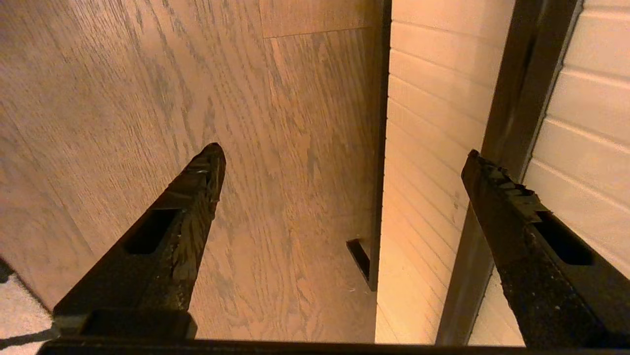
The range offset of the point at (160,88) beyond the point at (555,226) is 9.3 inches.
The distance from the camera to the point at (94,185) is 14.0 inches.
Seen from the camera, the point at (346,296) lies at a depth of 23.7 inches.
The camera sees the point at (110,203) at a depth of 14.6 inches.
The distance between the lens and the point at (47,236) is 14.4 inches.
